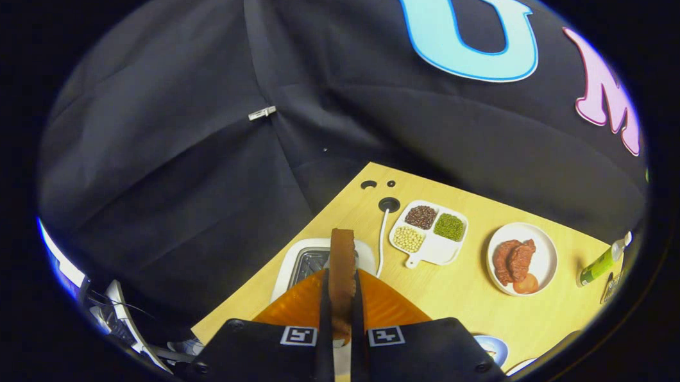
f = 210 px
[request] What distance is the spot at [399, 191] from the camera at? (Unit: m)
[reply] I'd say 0.571 m.
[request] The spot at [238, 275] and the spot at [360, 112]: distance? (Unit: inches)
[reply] Roughly 36.2 in.
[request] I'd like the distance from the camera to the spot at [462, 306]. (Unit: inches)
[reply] 11.2 in, roughly.
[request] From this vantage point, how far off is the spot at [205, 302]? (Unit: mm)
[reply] Its depth is about 672 mm.
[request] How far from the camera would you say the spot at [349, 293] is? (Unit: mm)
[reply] Approximately 110 mm.
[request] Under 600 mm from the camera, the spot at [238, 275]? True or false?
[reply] false
